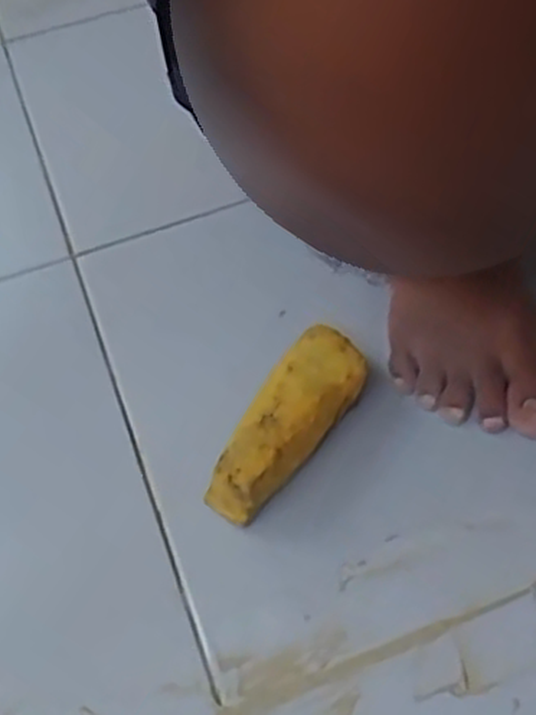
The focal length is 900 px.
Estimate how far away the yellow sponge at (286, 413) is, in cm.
53.7
